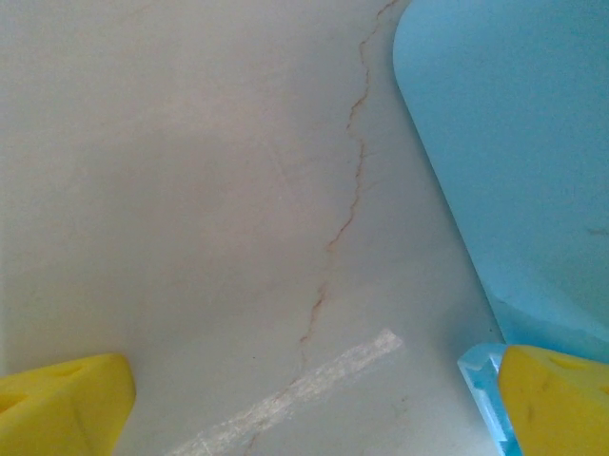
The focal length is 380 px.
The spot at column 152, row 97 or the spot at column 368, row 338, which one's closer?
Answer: Of the spot at column 368, row 338 and the spot at column 152, row 97, the camera is closer to the spot at column 152, row 97.
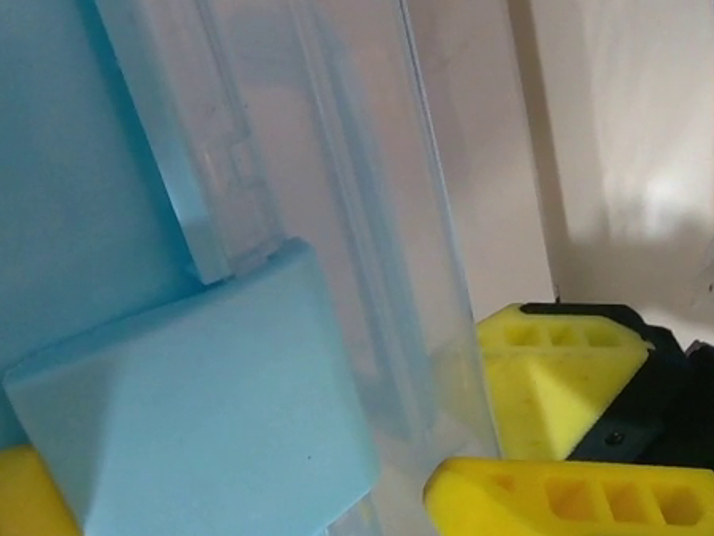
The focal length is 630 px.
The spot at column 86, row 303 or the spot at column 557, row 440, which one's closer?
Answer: Of the spot at column 557, row 440 and the spot at column 86, row 303, the camera is closer to the spot at column 86, row 303.
